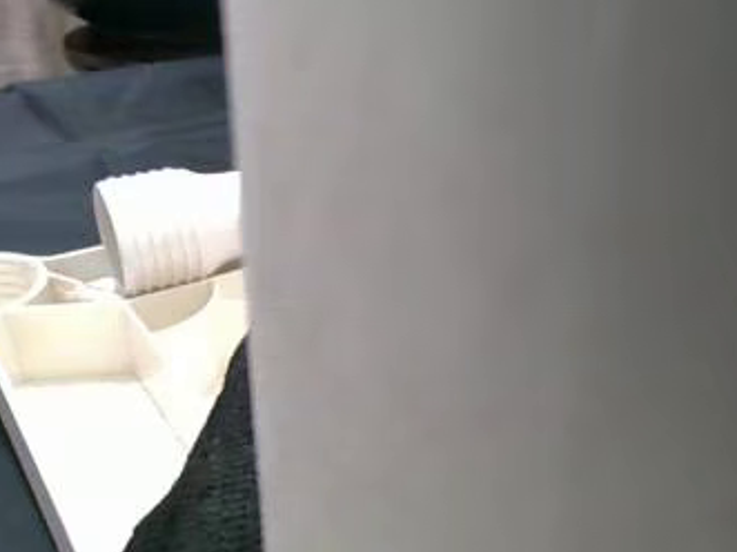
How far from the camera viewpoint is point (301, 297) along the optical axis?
0.063 m

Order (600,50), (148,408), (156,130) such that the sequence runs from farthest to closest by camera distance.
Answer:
(156,130) → (148,408) → (600,50)

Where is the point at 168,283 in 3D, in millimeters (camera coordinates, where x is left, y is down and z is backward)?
(64, 3, -290)

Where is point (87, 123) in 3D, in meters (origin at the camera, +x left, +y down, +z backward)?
(0.151, -0.081, -0.494)

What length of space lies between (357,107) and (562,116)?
13mm

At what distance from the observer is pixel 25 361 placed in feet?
0.907

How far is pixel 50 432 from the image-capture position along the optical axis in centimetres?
25.6

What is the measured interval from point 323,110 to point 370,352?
1.6 centimetres

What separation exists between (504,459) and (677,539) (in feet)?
0.042

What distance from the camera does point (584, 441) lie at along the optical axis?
58 millimetres

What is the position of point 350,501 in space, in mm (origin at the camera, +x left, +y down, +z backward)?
(1, 17, -65)

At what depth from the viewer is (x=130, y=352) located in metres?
0.279

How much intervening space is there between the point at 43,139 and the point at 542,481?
45.9 centimetres

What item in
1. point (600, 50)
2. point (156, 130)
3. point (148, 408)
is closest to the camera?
point (600, 50)

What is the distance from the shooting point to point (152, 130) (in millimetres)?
486

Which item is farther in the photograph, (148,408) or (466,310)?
(148,408)

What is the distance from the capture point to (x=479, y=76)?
0.172 feet

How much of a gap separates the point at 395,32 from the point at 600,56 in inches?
0.48

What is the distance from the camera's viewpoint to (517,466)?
0.196ft

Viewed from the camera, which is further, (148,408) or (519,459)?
(148,408)

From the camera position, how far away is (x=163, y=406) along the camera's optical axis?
265 mm

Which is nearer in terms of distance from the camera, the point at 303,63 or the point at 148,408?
the point at 303,63
